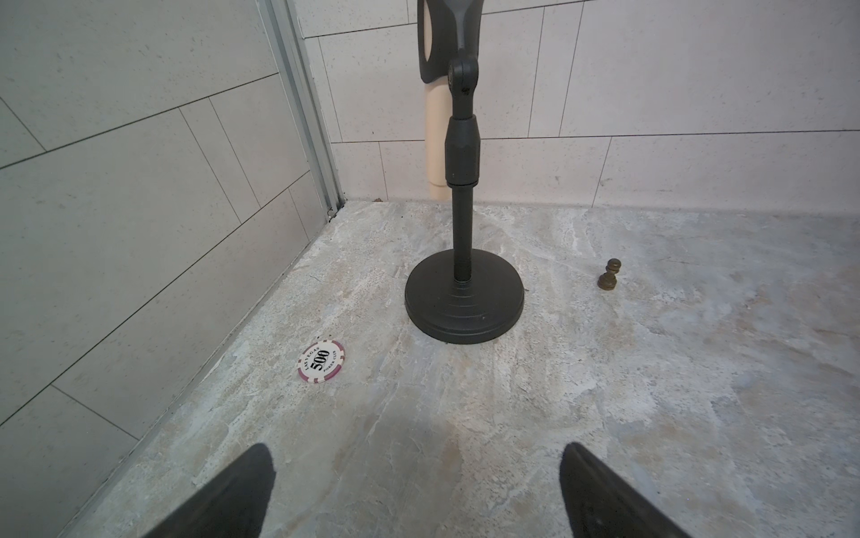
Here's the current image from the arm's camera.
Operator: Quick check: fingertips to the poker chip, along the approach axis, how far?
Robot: 140 mm.
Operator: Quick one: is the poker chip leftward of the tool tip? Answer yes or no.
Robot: yes
